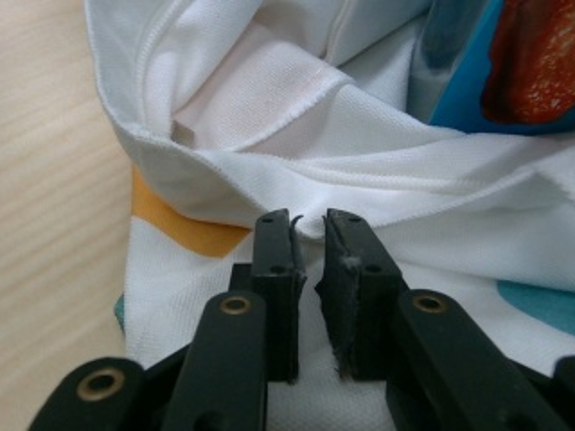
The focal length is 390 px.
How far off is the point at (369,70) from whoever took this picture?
Around 7.0in
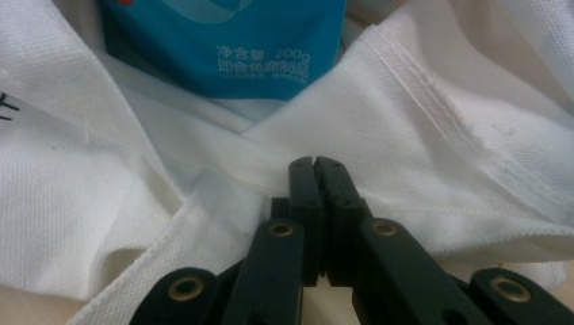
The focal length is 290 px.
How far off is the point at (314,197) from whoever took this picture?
Around 3.5in
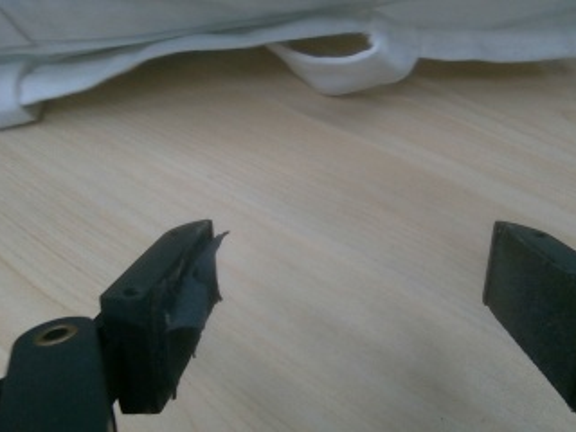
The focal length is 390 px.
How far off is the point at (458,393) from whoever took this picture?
Around 4.9in
